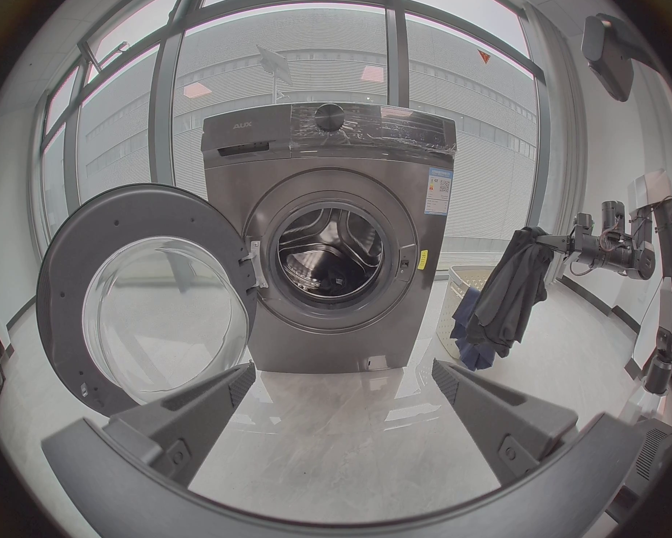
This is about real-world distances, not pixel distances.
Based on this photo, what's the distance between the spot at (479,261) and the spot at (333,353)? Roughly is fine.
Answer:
approx 1.53 m
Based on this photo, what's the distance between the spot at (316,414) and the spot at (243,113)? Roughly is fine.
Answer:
approx 0.84 m
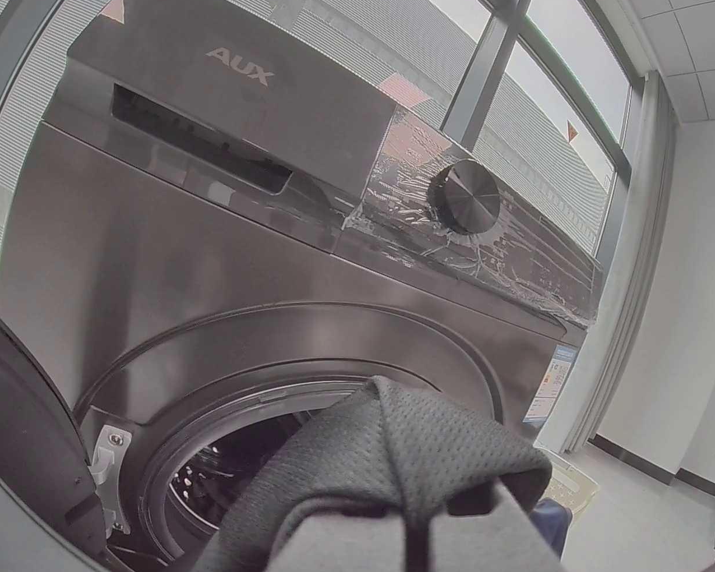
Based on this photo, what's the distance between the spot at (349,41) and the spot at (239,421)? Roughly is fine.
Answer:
approx 1.13 m
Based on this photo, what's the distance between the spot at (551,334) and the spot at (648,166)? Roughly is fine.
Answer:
approx 2.12 m
